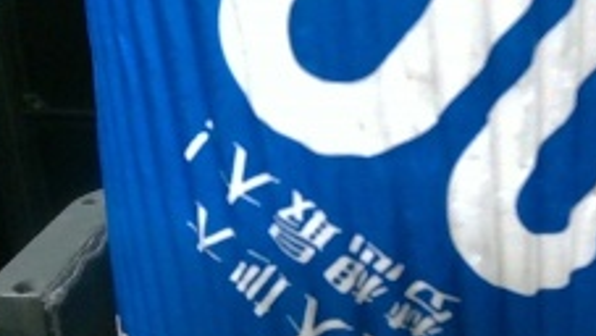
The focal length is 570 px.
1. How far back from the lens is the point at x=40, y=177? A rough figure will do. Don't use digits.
one hundred thirty-five centimetres
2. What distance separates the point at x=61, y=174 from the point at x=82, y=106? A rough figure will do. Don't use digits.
eighteen centimetres
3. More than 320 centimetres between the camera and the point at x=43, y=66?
no
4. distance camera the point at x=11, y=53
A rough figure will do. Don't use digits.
one hundred twenty-five centimetres
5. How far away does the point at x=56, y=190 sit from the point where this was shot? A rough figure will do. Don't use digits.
one hundred thirty-seven centimetres
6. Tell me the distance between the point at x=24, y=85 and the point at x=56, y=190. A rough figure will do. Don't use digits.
twenty-five centimetres
